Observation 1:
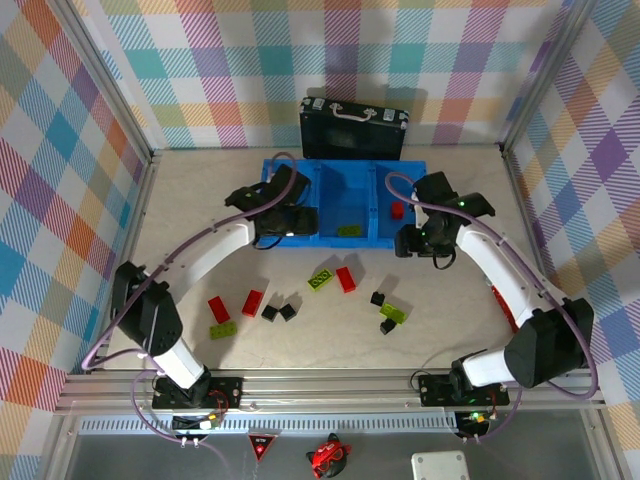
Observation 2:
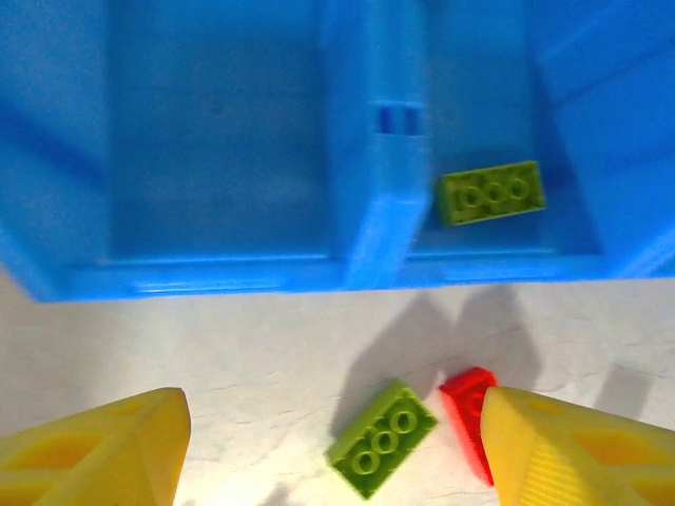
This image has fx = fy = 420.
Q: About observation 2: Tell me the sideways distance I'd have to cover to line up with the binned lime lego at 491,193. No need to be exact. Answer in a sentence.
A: For the fingers to line up with the binned lime lego at 491,193, the hand should shift 4 inches right.
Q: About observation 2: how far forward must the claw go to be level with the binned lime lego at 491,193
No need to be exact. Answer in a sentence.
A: The forward offset of the binned lime lego at 491,193 from the gripper's fingertips along the tool axis is 7 inches.
